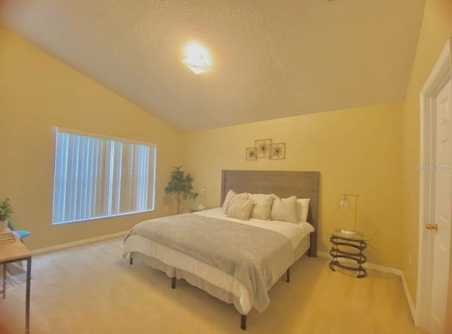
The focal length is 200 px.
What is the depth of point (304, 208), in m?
3.273
